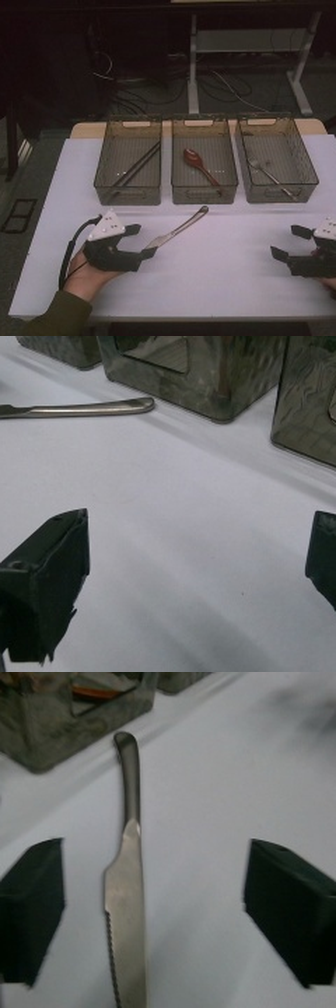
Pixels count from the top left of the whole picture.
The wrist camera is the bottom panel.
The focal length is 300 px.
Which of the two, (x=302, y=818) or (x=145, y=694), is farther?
(x=145, y=694)

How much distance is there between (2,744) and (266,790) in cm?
20.2

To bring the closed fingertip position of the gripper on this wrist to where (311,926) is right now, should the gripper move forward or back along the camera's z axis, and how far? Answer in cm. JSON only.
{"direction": "back", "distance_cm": 4.1}

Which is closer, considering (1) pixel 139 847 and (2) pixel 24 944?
(2) pixel 24 944

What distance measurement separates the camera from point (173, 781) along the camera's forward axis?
0.231 metres

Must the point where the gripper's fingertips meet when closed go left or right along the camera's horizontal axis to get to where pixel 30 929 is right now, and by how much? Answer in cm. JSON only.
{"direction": "left", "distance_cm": 2.5}

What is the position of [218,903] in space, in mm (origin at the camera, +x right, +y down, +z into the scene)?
(27, 35, 170)

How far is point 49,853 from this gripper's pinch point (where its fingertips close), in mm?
42

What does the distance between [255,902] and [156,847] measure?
0.318 feet

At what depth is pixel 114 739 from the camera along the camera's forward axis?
24.8 centimetres

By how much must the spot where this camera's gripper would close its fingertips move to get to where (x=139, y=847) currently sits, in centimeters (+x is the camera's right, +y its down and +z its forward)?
(-1.2, -0.3, 6.9)

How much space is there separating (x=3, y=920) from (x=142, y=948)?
3.60 inches

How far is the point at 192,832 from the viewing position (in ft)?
0.659

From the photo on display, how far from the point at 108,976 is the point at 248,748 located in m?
0.227

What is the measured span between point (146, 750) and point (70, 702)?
74 millimetres

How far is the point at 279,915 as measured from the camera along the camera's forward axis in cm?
8.5

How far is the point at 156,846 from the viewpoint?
0.187 meters

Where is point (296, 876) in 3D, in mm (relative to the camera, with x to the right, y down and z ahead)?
(31, 9, 79)

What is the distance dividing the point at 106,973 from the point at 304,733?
29.4 centimetres

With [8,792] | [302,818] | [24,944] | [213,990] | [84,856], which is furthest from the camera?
[302,818]

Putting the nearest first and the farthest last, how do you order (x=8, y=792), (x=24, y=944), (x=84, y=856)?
(x=24, y=944) < (x=84, y=856) < (x=8, y=792)

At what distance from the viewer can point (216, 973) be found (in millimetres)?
145

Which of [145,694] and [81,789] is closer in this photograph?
[81,789]

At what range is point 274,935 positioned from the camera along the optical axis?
0.088 m

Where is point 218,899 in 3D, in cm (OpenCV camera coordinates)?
(2.7, 3.3, 17.2)

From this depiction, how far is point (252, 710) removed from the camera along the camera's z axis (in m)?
0.331

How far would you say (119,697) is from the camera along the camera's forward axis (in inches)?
9.51
